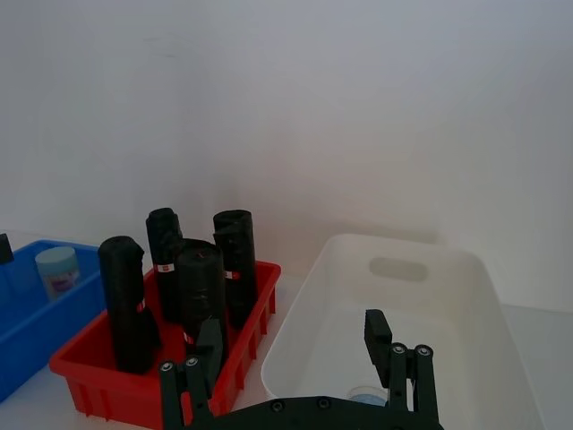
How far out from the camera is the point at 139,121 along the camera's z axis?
1.935 ft

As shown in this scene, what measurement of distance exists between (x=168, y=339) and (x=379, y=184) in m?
0.37

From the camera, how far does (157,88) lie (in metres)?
0.56

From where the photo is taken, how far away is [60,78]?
0.60 m

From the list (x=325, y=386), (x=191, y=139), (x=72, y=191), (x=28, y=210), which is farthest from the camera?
(x=28, y=210)

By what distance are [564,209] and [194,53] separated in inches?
22.16

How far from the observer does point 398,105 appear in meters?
0.48

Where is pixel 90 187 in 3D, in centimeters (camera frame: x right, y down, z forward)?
(-37.1, -5.3, 66.9)

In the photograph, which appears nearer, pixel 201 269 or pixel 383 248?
pixel 201 269

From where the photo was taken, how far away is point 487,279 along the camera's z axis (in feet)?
1.29

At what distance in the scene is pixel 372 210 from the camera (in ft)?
1.78

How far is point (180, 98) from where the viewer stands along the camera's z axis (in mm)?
557

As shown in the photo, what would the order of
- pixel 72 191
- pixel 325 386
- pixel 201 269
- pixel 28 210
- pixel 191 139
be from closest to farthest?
pixel 201 269
pixel 325 386
pixel 191 139
pixel 72 191
pixel 28 210

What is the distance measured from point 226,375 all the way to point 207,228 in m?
0.35

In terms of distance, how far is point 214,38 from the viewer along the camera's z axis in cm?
50.9

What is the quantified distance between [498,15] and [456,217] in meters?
0.26

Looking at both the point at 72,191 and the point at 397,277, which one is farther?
the point at 72,191

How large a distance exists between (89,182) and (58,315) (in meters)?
0.32

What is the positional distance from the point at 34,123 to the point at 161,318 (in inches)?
17.89

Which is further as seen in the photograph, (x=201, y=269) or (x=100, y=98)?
(x=100, y=98)

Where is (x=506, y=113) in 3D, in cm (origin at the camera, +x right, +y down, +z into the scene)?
(28.2, -13.0, 44.5)

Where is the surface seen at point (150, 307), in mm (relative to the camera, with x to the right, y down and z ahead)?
(-183, 126, 480)

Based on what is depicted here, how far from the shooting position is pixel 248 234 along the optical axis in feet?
1.41
